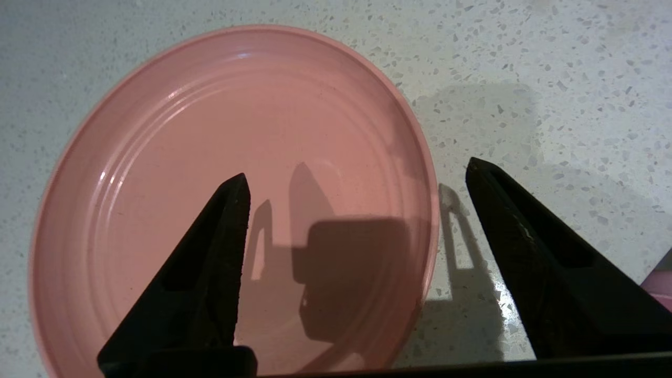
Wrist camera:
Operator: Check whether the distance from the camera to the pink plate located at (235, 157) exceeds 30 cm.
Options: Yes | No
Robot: No
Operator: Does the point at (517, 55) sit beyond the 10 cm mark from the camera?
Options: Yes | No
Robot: Yes
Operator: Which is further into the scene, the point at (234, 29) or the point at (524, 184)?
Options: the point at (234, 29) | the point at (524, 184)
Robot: the point at (234, 29)
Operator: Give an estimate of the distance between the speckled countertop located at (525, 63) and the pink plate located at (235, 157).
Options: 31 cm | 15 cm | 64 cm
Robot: 15 cm
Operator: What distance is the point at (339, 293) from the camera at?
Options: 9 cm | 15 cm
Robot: 15 cm
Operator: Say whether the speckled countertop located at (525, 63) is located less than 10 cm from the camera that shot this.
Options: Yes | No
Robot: No
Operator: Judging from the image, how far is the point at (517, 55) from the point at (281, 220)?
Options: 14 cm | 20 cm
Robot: 14 cm
